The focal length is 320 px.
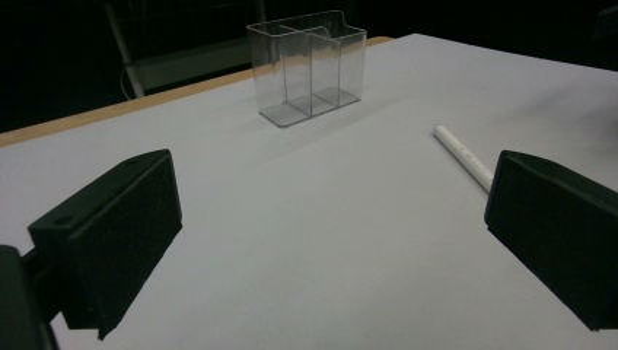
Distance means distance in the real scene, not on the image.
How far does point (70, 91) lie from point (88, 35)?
0.965ft

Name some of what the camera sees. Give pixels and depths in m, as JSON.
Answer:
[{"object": "holder", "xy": [308, 66], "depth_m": 0.347}, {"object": "pen", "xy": [464, 156], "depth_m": 0.290}]

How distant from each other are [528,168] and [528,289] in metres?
0.16

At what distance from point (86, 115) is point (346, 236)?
17.43 inches

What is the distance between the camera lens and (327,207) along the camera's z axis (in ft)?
0.85

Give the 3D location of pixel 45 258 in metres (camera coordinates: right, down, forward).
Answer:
(-0.046, 0.015, 0.055)

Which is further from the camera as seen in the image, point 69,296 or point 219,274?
point 219,274

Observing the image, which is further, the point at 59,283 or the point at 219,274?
the point at 219,274

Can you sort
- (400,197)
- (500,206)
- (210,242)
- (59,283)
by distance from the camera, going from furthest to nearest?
(400,197)
(210,242)
(500,206)
(59,283)

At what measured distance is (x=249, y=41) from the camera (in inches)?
13.93

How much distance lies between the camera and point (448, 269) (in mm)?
207

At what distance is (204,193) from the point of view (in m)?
0.28

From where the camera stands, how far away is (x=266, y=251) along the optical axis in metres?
0.23

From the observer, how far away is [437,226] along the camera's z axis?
23.7cm

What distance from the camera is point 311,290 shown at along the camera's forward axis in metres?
0.20

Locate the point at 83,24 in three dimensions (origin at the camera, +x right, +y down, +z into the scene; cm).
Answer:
(-102.1, -68.5, 142.1)

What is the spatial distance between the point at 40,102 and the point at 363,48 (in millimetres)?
1809

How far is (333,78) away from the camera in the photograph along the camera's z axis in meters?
0.38
